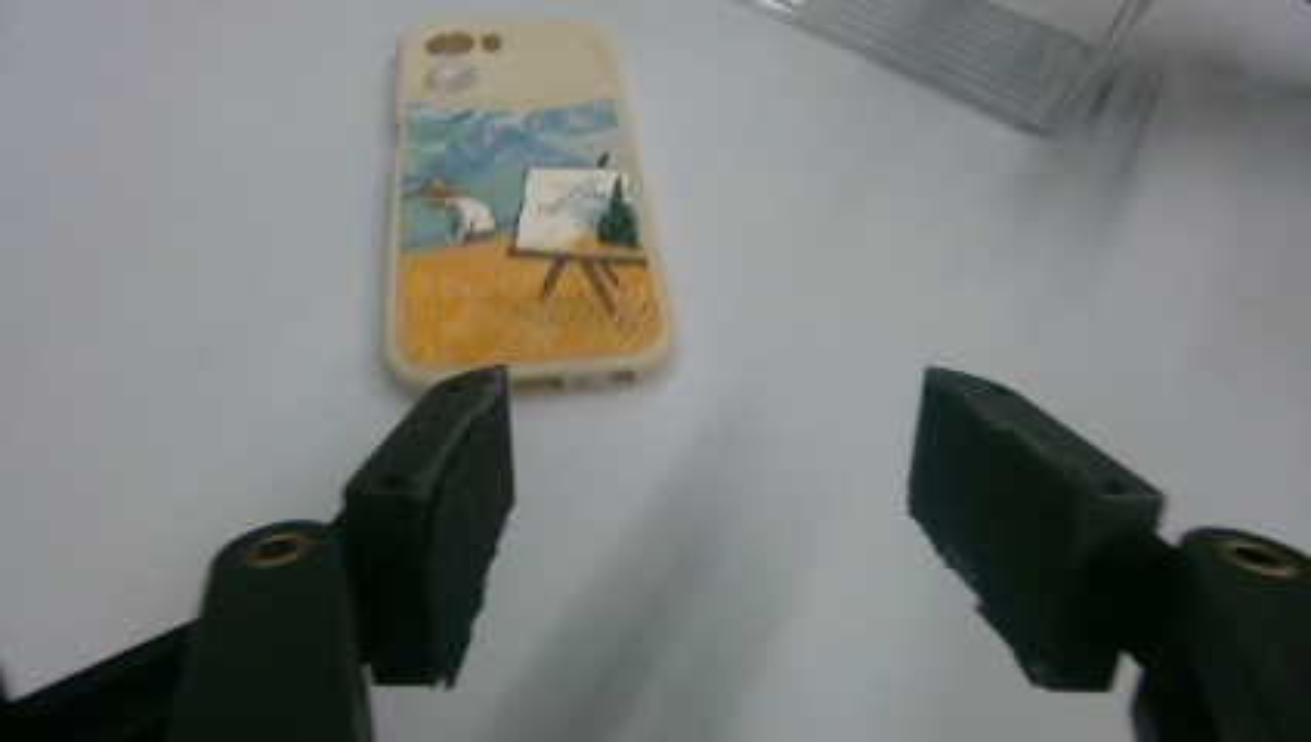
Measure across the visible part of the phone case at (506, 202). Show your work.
Real span ≈ 8.1 cm
Edge pixels: (394, 205), (645, 200)
Span in the image = √((645 - 394)² + (205 - 200)²) = 251 px
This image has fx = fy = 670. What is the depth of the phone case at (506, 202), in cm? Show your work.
Depth = focal length × real span / span in the image = 670 × 8.1 / 251 = 21.6 cm
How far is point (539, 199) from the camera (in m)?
0.220
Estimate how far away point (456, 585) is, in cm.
7.6
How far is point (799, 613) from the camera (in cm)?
17.0
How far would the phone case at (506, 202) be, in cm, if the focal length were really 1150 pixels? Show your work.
Depth = focal length × real span / span in the image = 1150 × 8.1 / 251 = 37.1 cm
